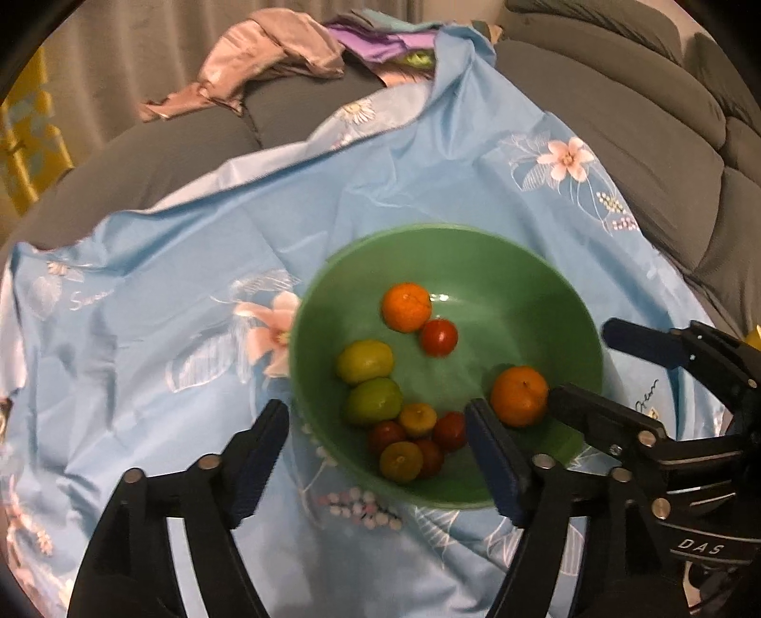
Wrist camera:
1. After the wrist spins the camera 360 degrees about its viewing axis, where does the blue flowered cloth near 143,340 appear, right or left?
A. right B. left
B.
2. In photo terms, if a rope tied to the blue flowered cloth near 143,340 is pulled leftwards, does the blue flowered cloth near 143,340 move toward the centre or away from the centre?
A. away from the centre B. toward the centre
A.
